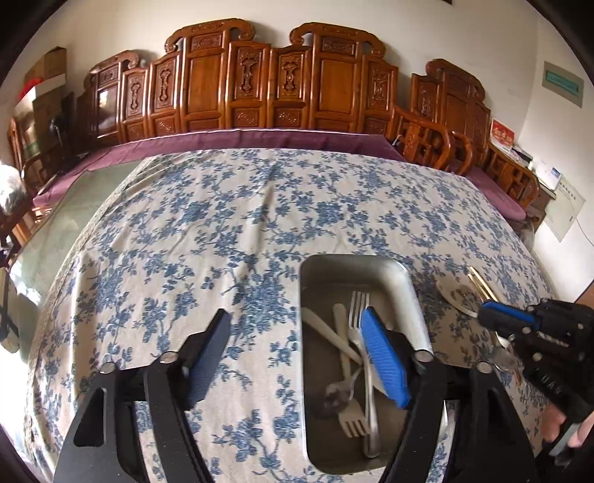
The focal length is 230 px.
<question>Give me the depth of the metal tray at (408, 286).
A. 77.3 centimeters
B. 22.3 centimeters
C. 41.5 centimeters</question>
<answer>B</answer>
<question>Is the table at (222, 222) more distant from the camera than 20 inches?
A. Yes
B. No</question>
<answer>B</answer>
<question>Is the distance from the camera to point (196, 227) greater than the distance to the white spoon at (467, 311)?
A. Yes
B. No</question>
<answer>A</answer>
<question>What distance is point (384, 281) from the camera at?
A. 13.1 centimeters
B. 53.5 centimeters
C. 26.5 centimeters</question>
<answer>C</answer>
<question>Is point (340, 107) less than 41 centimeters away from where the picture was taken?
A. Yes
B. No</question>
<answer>B</answer>
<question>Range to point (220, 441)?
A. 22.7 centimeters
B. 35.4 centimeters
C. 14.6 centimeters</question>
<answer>C</answer>
